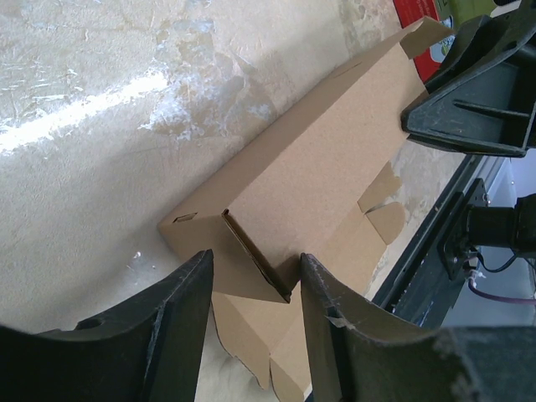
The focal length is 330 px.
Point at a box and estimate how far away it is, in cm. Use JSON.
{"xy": [304, 190], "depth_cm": 15.1}
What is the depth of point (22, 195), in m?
0.157
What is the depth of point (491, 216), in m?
0.481
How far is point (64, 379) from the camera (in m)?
0.046
